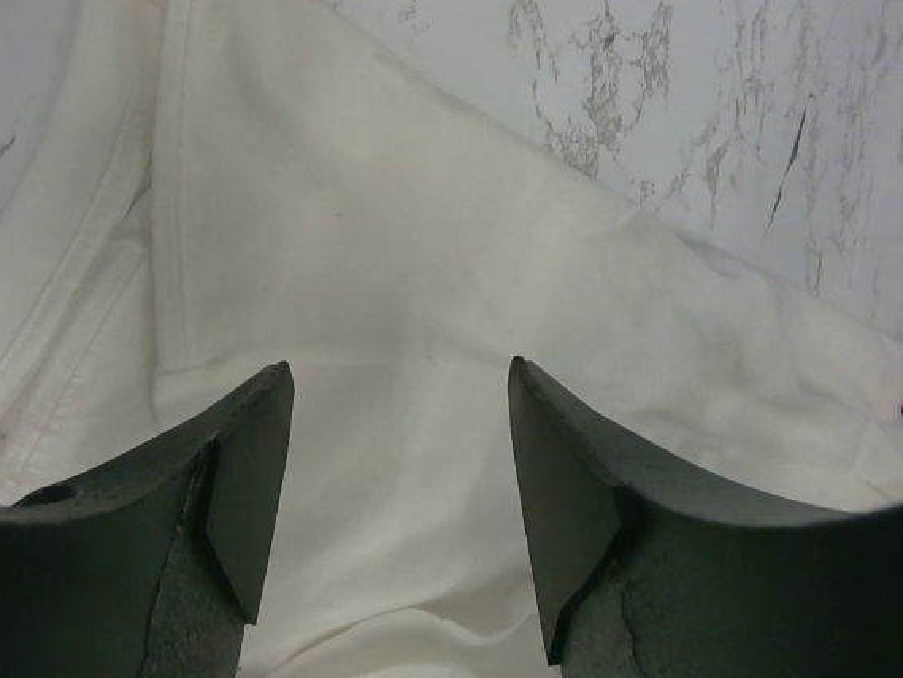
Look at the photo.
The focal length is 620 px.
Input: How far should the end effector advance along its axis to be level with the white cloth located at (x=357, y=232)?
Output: Approx. 8.7 centimetres
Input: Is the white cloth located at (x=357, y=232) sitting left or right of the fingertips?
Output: Left
